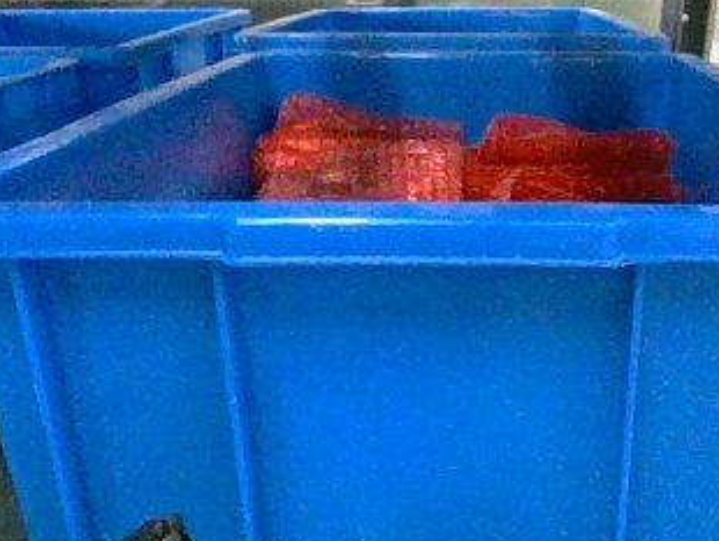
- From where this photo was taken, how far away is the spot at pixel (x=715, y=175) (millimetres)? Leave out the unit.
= 558
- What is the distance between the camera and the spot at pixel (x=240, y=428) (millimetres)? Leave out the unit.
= 313
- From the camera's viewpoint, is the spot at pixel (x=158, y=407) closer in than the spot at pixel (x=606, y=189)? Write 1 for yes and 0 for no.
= 1
